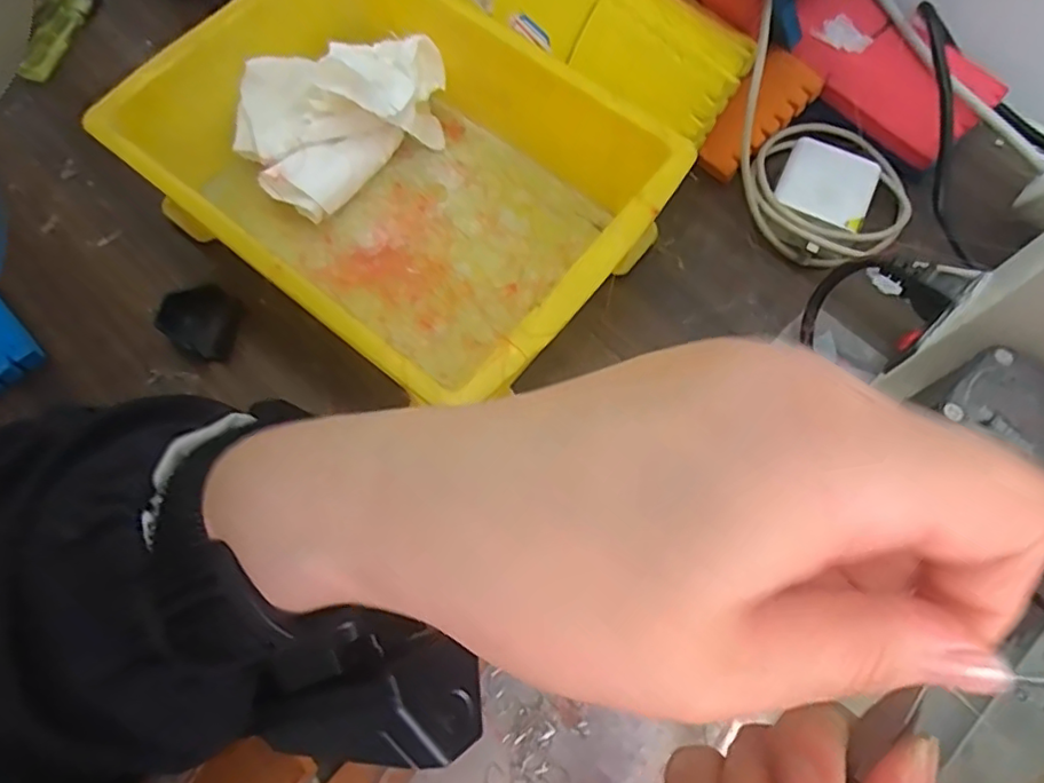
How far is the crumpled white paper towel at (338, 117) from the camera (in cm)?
36.7
